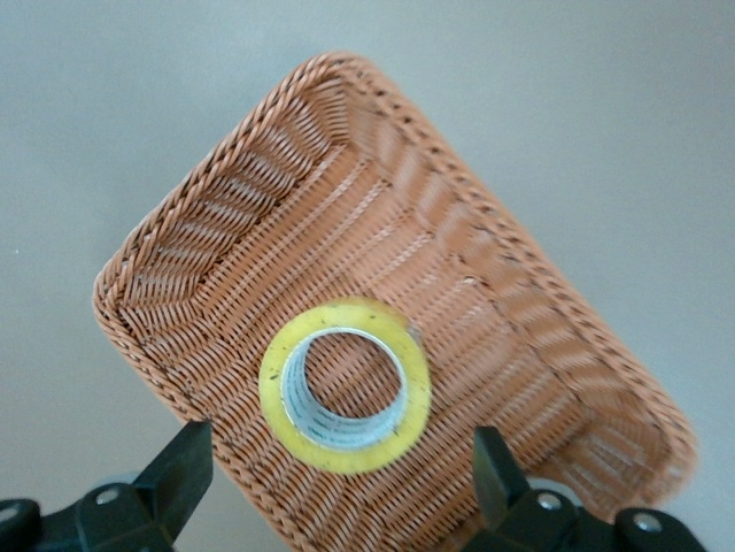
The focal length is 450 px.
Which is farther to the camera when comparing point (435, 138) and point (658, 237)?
point (658, 237)

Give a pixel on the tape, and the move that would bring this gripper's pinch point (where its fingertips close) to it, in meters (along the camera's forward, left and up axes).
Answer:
(346,461), offset (0.128, 0.006, -0.057)

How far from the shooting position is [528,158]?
12.60 inches

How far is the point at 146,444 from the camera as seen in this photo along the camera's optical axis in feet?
1.197

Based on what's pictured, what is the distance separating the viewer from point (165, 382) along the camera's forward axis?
0.967 feet

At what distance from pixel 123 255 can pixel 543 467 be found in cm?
32.7

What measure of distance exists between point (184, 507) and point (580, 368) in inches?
10.08

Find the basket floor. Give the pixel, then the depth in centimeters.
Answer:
(379, 231), 32.7 centimeters

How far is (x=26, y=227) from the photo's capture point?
1.186 ft

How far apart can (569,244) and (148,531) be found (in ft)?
1.018

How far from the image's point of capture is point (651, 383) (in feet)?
0.858

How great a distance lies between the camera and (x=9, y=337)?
37.0 centimetres

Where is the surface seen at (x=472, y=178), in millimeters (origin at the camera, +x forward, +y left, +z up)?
(262, -60, 60)

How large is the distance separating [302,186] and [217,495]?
25.8 centimetres

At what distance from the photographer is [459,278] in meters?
0.323

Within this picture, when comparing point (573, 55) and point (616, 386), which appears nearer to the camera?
point (616, 386)

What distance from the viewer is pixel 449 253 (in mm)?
320

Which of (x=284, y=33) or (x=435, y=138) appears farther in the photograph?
(x=284, y=33)

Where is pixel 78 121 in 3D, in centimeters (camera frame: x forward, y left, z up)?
(35.1, 23.3, 12.7)
